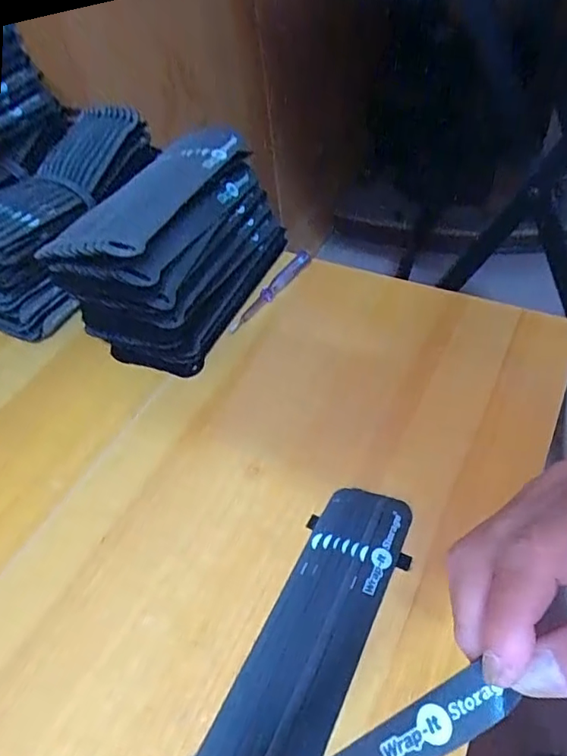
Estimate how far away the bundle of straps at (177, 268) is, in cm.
47.4
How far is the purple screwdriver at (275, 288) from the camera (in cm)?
50.6
